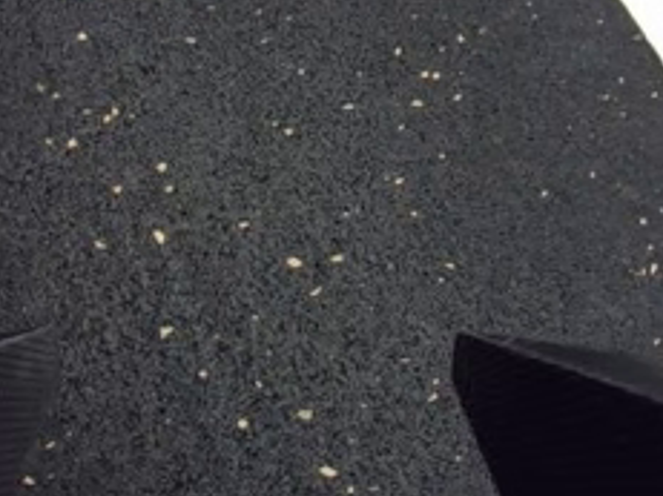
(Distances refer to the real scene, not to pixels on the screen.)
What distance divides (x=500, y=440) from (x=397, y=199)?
0.743ft

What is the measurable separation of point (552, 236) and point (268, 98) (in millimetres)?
162

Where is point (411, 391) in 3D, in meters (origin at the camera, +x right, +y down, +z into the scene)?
(0.036, 0.063, 0.282)

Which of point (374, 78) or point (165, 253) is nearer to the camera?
point (165, 253)

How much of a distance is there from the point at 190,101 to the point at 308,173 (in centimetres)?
6.5

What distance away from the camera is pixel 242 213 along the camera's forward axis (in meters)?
0.286

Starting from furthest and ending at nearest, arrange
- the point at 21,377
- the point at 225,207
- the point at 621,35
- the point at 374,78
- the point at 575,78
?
the point at 621,35 → the point at 575,78 → the point at 374,78 → the point at 225,207 → the point at 21,377

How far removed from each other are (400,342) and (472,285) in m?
0.047

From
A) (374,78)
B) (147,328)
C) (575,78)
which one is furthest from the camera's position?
(575,78)

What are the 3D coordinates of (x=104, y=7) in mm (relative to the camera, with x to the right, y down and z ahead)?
(-113, -121, 299)

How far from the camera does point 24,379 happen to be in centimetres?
8.9

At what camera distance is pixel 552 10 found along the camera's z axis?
38.5 cm

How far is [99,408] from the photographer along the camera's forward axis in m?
0.244

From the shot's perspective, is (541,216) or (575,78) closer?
(541,216)

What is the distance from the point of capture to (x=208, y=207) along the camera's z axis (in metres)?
0.282

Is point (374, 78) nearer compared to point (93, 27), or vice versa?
point (93, 27)

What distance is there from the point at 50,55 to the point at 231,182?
10.9 centimetres

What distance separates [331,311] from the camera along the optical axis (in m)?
0.284

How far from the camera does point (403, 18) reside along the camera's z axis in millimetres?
347

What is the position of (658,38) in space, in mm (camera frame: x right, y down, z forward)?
(250, -149, 430)

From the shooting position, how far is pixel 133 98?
0.946ft

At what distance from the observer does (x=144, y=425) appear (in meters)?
0.247

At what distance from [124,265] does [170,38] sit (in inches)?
4.65
